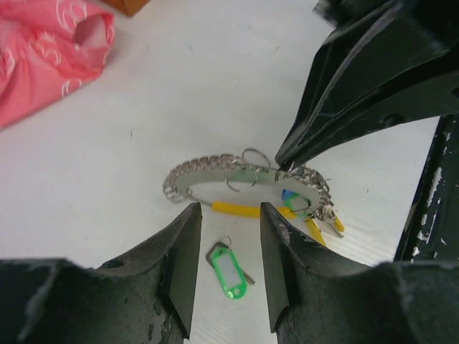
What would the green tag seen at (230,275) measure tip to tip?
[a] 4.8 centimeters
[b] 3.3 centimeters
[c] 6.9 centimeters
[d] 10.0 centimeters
a
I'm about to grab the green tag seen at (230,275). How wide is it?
2.3 centimeters.
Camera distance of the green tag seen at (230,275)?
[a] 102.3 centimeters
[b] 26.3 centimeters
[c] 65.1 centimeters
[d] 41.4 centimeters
b
